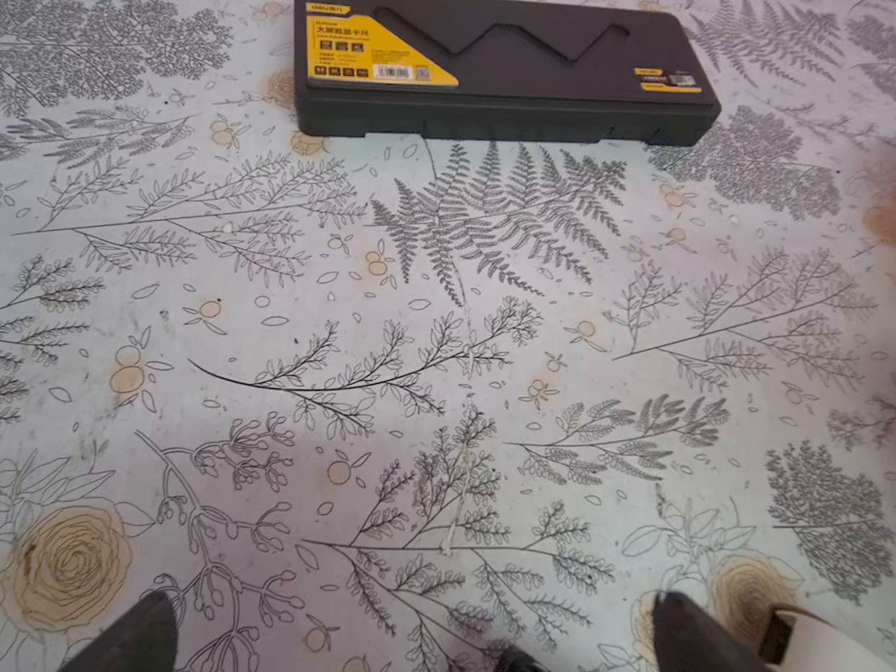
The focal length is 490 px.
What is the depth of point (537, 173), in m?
0.280
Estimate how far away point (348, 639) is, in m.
0.173
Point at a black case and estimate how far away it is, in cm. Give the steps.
Location: (494, 64)
Edge pixels: (293, 59), (704, 71)
Size in the image = √((704 - 293)² + (71 - 59)²) = 411 px
Actual size ≈ 24.5 cm
Depth = focal length × actual size / size in the image = 490 × 24.5 / 411 = 29.2 cm
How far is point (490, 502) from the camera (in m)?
0.199
